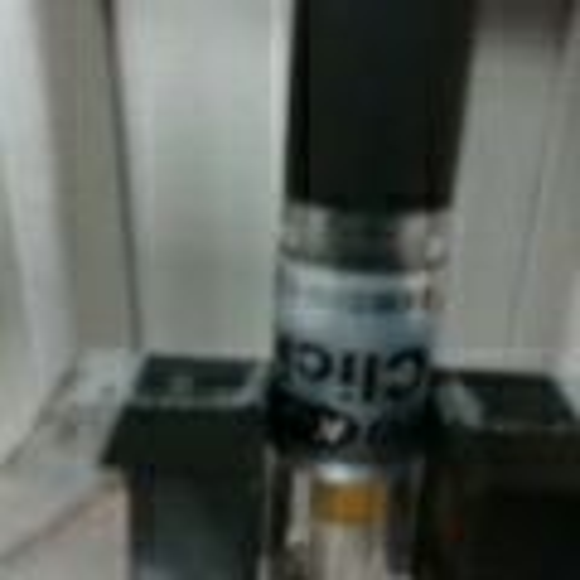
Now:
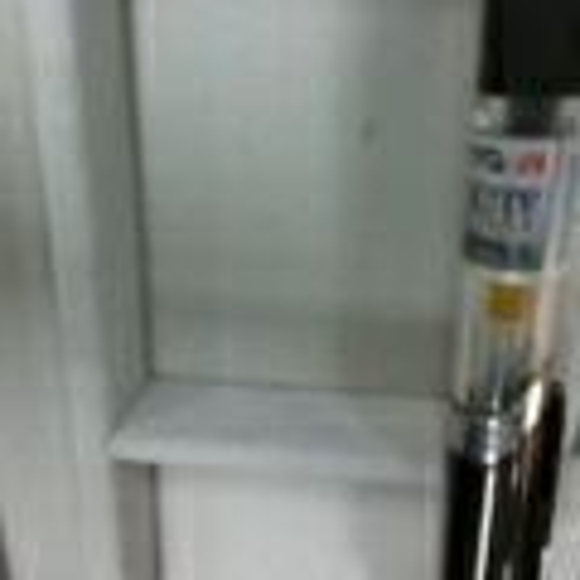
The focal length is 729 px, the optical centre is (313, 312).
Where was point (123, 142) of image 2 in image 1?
[111, 207]
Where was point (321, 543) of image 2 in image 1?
out of view
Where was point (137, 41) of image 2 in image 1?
[127, 96]
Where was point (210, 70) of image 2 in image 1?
[207, 127]
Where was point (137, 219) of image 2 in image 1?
[129, 287]
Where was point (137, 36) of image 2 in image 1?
[126, 90]
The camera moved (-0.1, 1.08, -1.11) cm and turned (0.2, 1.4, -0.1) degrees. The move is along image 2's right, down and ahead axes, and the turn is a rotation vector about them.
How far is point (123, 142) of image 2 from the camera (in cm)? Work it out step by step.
Same point in image 1: (111, 207)
Lens distortion: small
Corrected for the turn = (111, 207) rotated by (-0.2, -1.4, 0.1) degrees = (92, 208)
Shift in y = 208 - 142 = 66 px
Pixels from centre = 208 - 312 = -104 px
Depth = (focal length × move down - pixels from centre × move ahead) / shift = (729 × 1.08 - (-104) × (-1.11)) / 66 = (787.32 - 115.44) / 66 = 671.88 / 66 = 10.2 cm
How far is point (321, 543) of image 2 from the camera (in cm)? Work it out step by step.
Same point in image 1: out of view, so can't triangulate
Depth by eye ≈ 13.0 cm
